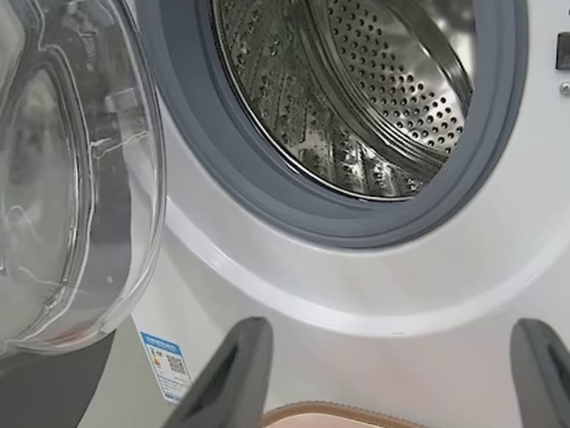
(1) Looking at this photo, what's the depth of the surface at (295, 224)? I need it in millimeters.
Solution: 524 mm
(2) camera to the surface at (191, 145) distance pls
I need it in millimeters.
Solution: 540 mm
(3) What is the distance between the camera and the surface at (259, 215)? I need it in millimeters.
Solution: 541 mm
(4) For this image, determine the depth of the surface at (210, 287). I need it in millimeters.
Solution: 612 mm
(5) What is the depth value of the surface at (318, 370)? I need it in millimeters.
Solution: 577 mm
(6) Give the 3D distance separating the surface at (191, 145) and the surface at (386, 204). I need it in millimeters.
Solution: 178 mm
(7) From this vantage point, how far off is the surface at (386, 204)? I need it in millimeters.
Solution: 487 mm
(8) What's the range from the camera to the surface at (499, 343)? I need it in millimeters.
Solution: 434 mm
